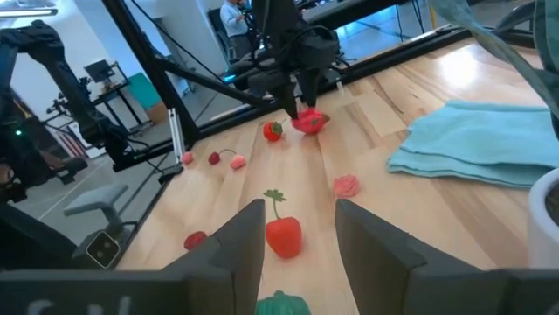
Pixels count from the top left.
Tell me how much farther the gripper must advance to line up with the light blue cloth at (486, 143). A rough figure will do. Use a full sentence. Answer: The light blue cloth at (486, 143) lies ahead of the gripper tips, along the gripper axis, by 0.20m.
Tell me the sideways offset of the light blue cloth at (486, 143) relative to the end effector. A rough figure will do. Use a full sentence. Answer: To line the gripper up with the light blue cloth at (486, 143), it needs to move 0.22m to the right.
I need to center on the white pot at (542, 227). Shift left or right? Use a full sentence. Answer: In this image, the white pot at (542, 227) sits on the gripper's right.
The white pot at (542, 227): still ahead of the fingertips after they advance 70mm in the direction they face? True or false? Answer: false
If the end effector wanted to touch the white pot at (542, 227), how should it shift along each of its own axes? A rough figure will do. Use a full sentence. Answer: The hand-frame displacement from the fingertips to the white pot at (542, 227) is 0.13m to the right, 0.03m down and 0.03m forward.
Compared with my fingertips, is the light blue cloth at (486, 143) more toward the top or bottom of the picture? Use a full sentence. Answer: The light blue cloth at (486, 143) is nearer the top of the picture than the fingertips.
